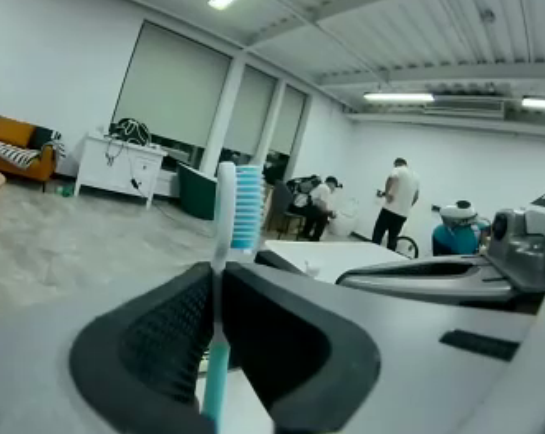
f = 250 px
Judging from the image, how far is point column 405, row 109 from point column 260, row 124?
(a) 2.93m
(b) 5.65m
a

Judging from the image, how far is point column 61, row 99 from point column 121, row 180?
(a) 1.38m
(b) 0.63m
a

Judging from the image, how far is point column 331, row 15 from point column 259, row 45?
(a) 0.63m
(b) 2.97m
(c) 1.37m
c

